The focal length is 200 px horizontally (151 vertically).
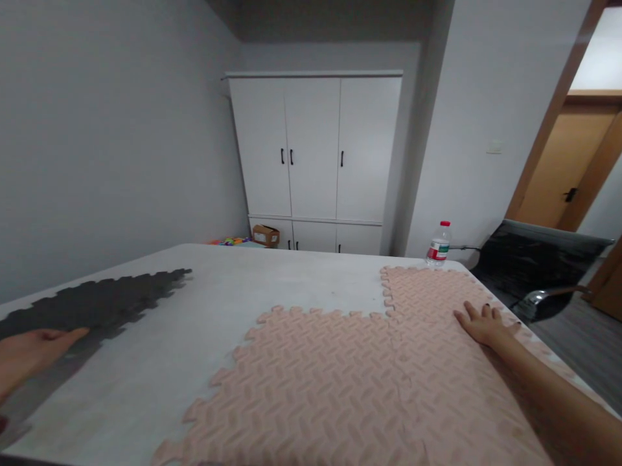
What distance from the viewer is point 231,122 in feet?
5.025

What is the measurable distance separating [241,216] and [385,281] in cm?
159.3

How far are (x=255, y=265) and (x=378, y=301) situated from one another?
45.3 cm

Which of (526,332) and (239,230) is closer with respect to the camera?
(526,332)

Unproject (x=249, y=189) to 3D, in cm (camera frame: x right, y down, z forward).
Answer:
(-48.2, -47.1, 176.1)

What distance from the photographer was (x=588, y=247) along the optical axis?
0.660 meters

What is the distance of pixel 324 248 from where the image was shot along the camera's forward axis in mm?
1790

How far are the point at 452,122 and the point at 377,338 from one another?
141.2 centimetres

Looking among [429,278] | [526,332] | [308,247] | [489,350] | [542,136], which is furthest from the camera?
[308,247]

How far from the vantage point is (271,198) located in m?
1.736

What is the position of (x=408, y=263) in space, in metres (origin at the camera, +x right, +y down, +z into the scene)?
(0.378, 0.160, 0.733)

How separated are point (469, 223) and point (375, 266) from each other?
96.2cm

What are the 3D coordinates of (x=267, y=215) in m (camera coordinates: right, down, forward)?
(-0.353, -0.197, 1.824)

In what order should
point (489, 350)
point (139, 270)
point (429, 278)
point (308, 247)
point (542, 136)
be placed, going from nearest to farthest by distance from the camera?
1. point (489, 350)
2. point (429, 278)
3. point (139, 270)
4. point (542, 136)
5. point (308, 247)

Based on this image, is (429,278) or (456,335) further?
(429,278)

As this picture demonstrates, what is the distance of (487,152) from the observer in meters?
1.019

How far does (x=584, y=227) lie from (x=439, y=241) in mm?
3692

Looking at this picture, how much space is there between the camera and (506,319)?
395 mm

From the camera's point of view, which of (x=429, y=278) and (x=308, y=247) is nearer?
(x=429, y=278)

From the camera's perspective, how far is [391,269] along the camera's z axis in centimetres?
69.3

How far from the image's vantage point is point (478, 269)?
47.22 inches

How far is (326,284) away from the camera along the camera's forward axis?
2.049 feet

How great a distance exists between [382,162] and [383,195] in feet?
0.966
